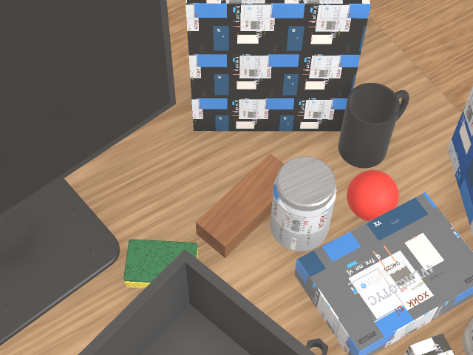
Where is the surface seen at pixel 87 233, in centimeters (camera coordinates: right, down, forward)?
(-19.2, 7.2, 105.7)

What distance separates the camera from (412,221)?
1.028 meters

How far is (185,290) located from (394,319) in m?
0.247

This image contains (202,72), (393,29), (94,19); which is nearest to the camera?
(94,19)

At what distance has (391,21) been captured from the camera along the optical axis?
7.227ft

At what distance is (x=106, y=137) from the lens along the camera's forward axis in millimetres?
989

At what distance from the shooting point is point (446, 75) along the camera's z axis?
6.912 ft

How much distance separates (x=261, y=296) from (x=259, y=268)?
40 mm

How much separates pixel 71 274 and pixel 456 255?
0.477m

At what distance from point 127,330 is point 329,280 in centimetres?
25.1

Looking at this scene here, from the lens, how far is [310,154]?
3.726ft

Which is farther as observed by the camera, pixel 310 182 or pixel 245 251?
pixel 245 251

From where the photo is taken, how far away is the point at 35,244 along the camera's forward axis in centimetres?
104.8

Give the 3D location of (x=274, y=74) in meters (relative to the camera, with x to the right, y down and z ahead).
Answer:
(0.049, -0.132, 1.048)

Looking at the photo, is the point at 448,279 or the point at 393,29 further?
the point at 393,29

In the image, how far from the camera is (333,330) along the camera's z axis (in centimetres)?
99.0

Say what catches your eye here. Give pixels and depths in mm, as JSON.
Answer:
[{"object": "block", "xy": [240, 208], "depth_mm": 1052}, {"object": "jar", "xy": [302, 203], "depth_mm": 958}]

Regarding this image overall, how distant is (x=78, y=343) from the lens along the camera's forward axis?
99.0 cm
